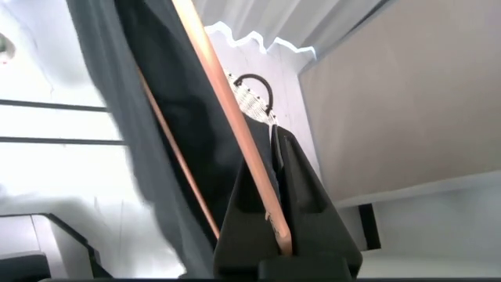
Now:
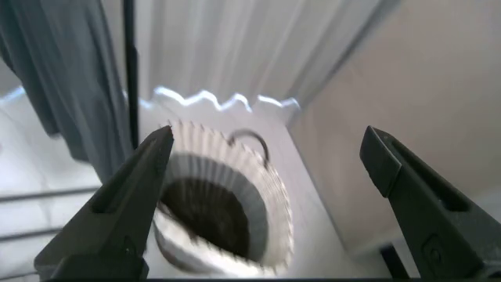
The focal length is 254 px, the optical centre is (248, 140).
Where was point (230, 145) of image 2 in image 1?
[237, 85]
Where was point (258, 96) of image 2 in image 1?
[275, 38]
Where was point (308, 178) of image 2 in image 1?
[308, 130]
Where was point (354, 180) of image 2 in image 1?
[351, 140]
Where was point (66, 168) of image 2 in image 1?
[74, 78]
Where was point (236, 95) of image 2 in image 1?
[252, 33]
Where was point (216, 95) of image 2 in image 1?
[232, 29]
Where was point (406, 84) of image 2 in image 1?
[431, 52]
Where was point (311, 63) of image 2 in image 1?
[338, 10]
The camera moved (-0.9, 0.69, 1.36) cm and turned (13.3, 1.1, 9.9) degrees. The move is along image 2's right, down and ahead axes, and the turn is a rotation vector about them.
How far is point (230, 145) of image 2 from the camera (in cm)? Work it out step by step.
Match in image 1: (237, 85)
Lens distortion: small
With the camera's turn undone = (237, 85) rotated by (-13.3, -1.1, -9.9) degrees = (228, 148)
Disparity in y = 148 − 145 = 3 px, too small to triangulate
Depth by eye ≈ 83.3 cm
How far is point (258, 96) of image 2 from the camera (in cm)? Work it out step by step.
Match in image 1: (275, 38)
Lens distortion: small
With the camera's turn undone = (275, 38) rotated by (-13.3, -1.1, -9.9) degrees = (257, 99)
Disparity in y = 99 − 96 = 3 px, too small to triangulate
Depth by eye ≈ 167.8 cm
